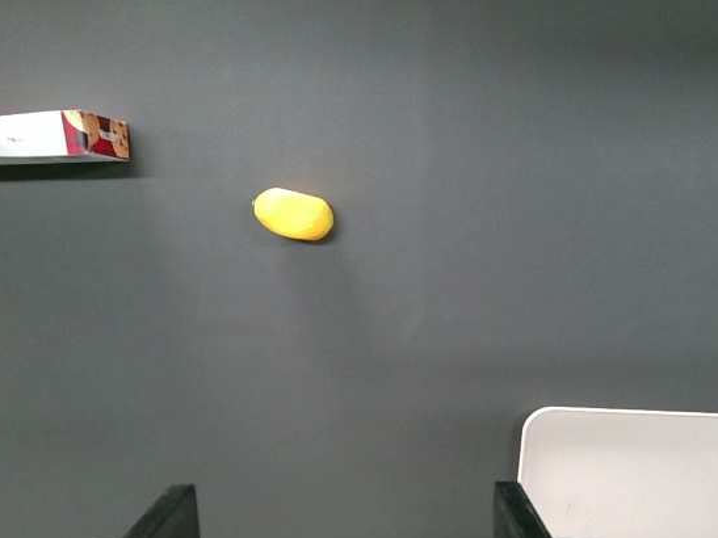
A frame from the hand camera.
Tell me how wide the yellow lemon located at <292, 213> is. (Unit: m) ~0.050 m
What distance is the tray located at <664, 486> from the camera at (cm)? ~61.1 cm
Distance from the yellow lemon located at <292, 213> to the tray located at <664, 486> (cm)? ~54.3 cm
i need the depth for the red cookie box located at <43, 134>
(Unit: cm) ~48.3 cm
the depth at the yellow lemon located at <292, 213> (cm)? ~53.7 cm
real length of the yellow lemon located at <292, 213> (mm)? ~88 mm
